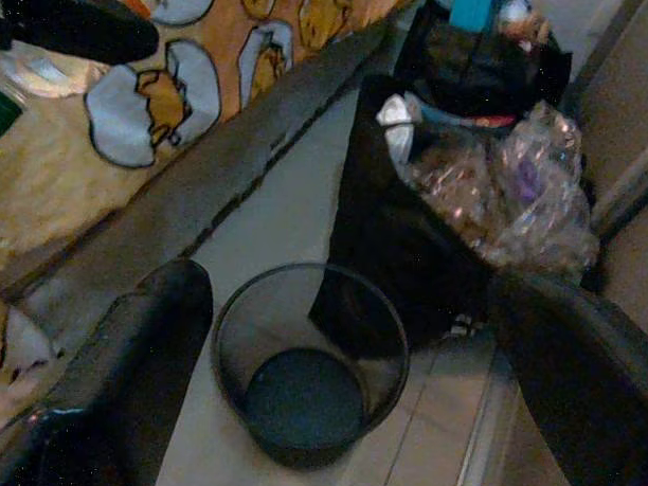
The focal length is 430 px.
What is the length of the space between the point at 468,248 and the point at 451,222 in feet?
0.138

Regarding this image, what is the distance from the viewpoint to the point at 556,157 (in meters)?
0.560

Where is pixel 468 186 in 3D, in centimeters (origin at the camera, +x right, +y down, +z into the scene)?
(20.2, -7.8, 60.2)

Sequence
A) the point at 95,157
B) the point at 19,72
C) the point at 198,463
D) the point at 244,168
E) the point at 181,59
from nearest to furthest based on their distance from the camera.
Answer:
1. the point at 19,72
2. the point at 95,157
3. the point at 181,59
4. the point at 198,463
5. the point at 244,168

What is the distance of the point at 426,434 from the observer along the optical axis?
0.730 m

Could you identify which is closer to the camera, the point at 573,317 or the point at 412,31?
the point at 573,317

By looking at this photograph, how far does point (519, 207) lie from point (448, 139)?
0.690ft

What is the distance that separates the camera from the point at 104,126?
0.469 m

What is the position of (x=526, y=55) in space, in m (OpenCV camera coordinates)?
(0.404, -0.373, 0.852)

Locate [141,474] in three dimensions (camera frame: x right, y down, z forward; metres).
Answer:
(-0.029, 0.037, 0.069)

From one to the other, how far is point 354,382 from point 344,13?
0.724 metres

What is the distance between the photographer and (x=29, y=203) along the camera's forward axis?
1.420 ft

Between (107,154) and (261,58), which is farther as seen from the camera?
(261,58)

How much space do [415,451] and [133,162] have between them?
2.030 ft

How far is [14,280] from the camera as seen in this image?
470mm

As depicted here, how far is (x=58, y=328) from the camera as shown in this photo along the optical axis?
1.918ft

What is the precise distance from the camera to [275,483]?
672mm

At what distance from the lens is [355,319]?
732 millimetres

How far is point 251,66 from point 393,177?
0.954ft

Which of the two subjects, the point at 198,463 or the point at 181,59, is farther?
the point at 198,463

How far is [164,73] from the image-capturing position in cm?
52.9

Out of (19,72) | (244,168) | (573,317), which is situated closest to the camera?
(573,317)

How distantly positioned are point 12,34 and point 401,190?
0.494 metres
